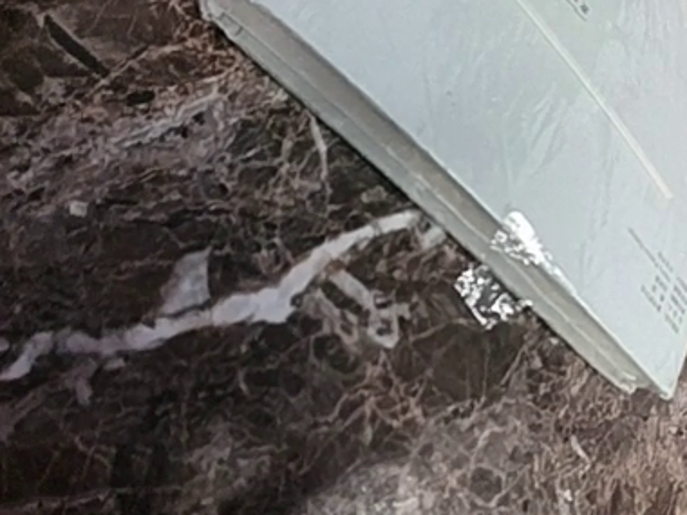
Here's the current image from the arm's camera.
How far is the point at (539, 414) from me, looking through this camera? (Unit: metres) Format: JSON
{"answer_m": 0.149}
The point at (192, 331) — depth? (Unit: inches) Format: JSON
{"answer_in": 4.3}
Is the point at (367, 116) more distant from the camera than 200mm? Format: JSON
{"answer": false}
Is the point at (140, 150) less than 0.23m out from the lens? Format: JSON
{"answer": true}
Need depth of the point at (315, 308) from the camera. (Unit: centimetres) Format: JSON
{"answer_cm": 12.3}
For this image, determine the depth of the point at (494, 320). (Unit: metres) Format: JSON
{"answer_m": 0.144}
